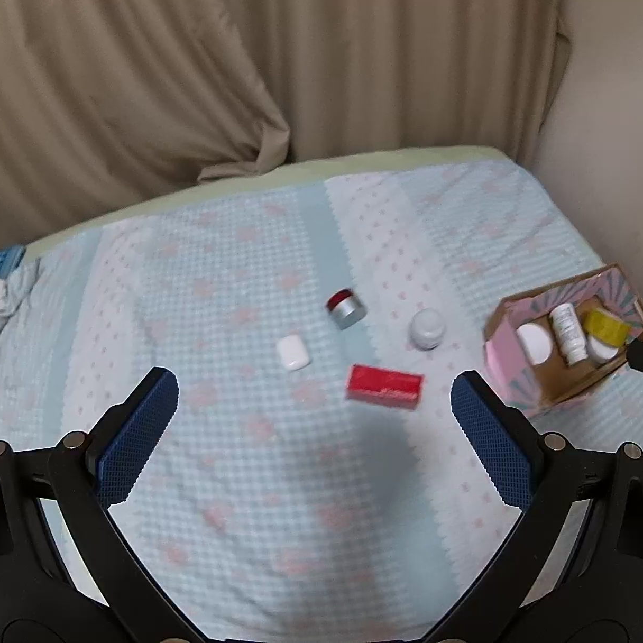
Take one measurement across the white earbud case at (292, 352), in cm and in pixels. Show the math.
Actual size ≈ 6.1 cm
Edges: (286, 335), (298, 369)
Size in pixels = √((298 - 286)² + (369 - 335)²) = 36 px
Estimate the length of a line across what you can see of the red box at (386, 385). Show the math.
Actual size ≈ 10.6 cm
Edges: (348, 380), (421, 390)
Size in pixels = √((421 - 348)² + (390 - 380)²) = 74 px
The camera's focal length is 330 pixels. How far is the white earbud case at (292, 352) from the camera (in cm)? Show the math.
Depth = focal length · actual size / size in pixels = 330 · 6.1 / 36 = 55.9 cm
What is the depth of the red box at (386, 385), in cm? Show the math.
Depth = focal length · actual size / size in pixels = 330 · 10.6 / 74 = 47.3 cm
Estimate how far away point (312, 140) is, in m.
0.81
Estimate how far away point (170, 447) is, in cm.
43.8
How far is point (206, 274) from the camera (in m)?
0.65
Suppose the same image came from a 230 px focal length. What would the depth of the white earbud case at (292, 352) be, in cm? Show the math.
Depth = focal length · actual size / size in pixels = 230 · 6.1 / 36 = 39.0 cm
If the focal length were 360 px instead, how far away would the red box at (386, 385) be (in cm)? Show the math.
Depth = focal length · actual size / size in pixels = 360 · 10.6 / 74 = 51.6 cm
